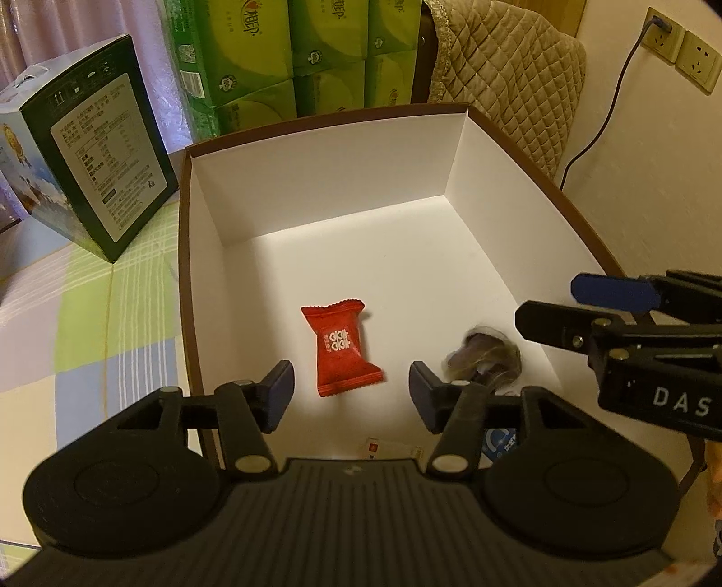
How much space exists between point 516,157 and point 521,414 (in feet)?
0.733

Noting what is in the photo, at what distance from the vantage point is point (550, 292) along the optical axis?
0.239 meters

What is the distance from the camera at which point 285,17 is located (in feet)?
0.646

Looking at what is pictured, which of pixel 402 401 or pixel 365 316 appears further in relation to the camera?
pixel 365 316

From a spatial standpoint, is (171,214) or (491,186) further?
(171,214)

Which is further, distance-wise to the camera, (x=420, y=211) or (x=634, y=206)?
(x=634, y=206)

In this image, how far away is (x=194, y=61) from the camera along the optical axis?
18.6 cm

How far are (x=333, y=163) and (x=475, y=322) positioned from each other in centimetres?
18.1

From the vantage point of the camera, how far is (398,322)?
0.896 feet

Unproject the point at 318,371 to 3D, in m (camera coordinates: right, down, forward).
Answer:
(-0.025, 0.061, 0.238)

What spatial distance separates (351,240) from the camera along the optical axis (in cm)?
31.5

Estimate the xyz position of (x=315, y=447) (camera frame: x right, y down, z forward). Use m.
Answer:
(-0.026, 0.112, 0.216)

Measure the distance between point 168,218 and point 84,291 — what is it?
126 mm

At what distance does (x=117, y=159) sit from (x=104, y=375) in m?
0.201

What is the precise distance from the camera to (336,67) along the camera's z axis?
0.866 ft

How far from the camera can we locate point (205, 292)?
18.6cm

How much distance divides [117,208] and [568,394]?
454mm

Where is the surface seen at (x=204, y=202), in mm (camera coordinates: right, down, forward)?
(-119, -68, 245)

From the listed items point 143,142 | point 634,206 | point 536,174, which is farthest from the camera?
point 634,206

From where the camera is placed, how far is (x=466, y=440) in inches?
2.68

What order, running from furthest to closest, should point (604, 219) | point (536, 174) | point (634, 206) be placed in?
point (604, 219) > point (634, 206) > point (536, 174)

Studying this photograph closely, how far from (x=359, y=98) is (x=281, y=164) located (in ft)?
0.431

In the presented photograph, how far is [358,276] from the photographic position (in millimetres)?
295
